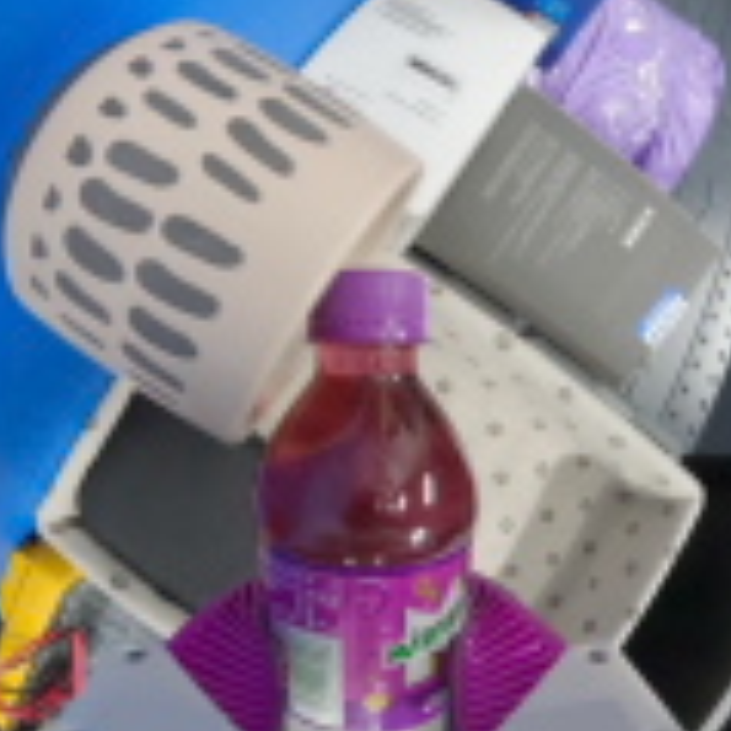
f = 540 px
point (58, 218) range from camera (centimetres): 9.9
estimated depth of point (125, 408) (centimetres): 27.0
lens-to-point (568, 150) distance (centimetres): 30.9
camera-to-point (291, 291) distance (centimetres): 9.9
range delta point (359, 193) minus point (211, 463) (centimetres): -16.7
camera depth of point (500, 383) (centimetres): 33.6
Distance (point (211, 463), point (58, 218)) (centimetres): 19.1
